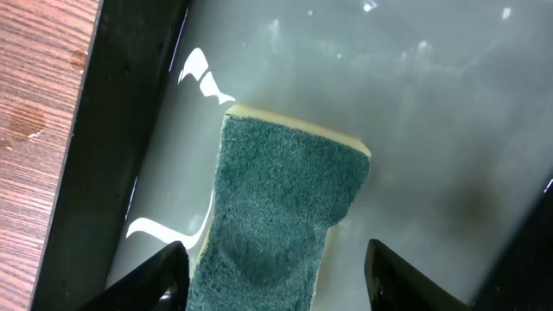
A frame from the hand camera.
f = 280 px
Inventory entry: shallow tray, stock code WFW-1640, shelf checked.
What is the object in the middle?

A sponge with a scouring side

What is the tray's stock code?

WFW-1640

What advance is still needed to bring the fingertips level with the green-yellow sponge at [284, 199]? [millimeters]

12 mm

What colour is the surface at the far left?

It is reddish brown.

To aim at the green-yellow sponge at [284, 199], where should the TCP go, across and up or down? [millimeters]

Right 4 mm and up 15 mm

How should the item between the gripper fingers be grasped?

Squeeze gently by its narrow sides

